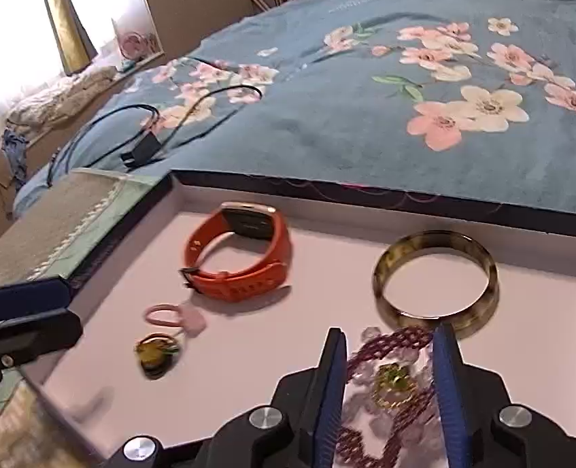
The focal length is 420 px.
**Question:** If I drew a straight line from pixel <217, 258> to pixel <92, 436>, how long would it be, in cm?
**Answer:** Around 13.5 cm

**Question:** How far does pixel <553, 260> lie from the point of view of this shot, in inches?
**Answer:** Around 6.9 in

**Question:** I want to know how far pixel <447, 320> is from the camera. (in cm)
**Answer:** Around 17.0 cm

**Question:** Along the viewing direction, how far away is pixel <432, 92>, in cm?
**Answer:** Around 45.9 cm

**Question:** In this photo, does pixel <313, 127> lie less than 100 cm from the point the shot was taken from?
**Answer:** Yes

